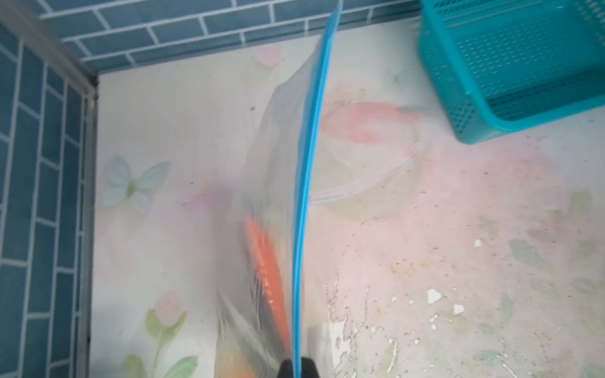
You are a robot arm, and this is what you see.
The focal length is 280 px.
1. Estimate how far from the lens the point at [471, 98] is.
365mm
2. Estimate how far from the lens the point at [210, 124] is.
477mm
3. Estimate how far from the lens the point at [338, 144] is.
461mm
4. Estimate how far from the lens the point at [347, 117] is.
477mm
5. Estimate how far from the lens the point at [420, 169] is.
444mm
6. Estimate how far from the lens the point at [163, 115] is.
487mm
